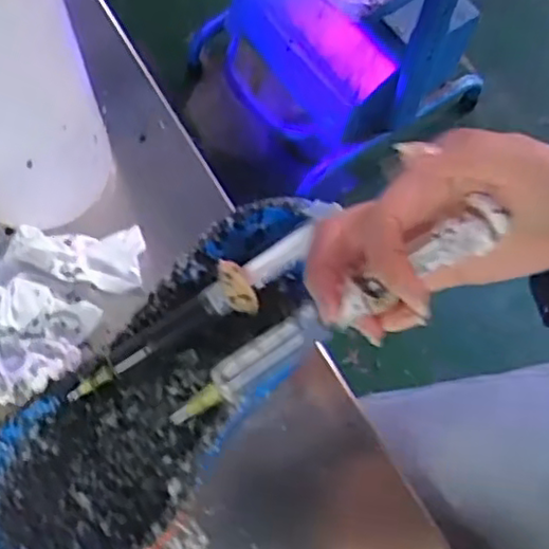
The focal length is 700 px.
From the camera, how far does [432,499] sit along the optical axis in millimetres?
462

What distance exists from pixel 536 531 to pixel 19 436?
31.9cm

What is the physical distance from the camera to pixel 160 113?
47.2 cm

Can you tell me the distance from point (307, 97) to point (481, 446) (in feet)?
2.823

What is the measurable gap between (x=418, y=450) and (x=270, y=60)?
0.969 metres

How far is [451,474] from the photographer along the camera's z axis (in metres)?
0.468

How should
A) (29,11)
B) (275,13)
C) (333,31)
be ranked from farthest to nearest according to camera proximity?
(275,13), (333,31), (29,11)

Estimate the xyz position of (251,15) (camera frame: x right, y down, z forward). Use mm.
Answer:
(-46, -465, 1249)

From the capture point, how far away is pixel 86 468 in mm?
362

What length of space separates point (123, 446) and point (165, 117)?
22.5 centimetres

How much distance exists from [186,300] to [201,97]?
1076 mm

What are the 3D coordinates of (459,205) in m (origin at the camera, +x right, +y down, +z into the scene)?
(0.082, -0.032, 0.329)

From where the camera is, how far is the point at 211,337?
37.5 centimetres

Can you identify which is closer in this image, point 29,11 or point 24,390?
point 29,11

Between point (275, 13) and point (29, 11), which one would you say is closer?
point (29, 11)

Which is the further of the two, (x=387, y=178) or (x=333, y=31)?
(x=387, y=178)

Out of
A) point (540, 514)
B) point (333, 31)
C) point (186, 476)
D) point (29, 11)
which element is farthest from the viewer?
point (333, 31)

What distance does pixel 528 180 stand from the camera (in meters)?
0.301

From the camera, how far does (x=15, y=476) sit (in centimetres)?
36.1

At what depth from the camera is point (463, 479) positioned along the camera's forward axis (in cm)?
46.7

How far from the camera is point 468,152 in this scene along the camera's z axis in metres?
0.287

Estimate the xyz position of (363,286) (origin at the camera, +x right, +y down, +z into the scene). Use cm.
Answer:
(3.7, 0.5, 31.7)
